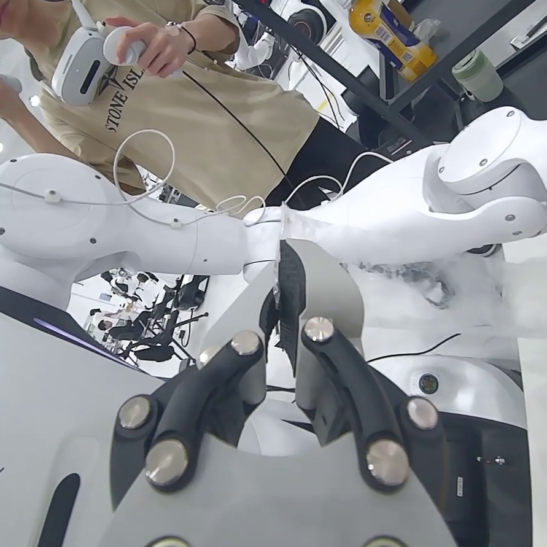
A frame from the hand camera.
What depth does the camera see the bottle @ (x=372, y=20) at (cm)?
45.7 centimetres
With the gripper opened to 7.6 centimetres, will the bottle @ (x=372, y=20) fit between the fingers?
yes
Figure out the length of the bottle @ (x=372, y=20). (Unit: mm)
172 millimetres
